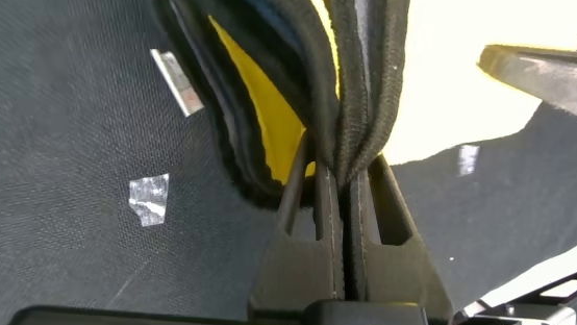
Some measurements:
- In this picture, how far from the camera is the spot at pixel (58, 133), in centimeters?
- 14 cm
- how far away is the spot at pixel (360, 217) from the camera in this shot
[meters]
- 0.09 m
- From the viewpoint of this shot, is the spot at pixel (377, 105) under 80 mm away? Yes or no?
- no
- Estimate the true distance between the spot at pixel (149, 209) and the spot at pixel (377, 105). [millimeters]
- 117 mm
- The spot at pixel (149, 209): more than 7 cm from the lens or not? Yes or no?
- yes
